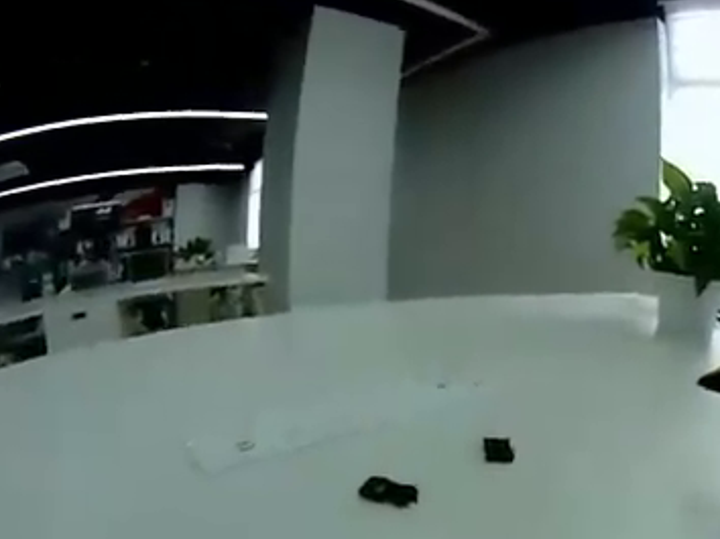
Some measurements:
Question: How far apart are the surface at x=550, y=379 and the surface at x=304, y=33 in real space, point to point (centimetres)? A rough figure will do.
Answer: 258

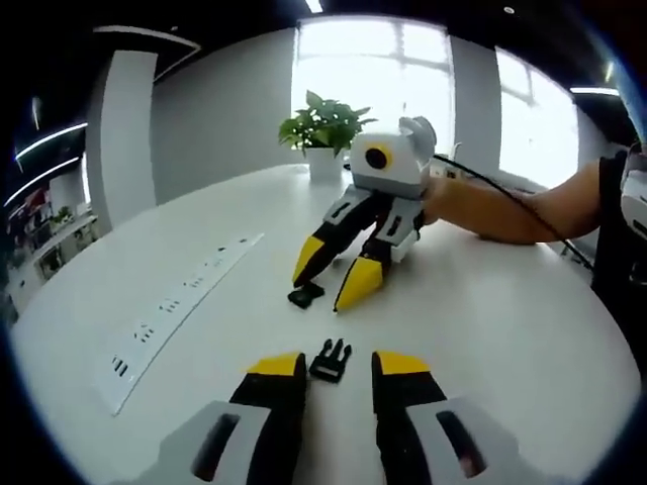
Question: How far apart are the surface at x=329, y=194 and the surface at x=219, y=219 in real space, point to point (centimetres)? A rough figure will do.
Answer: 29

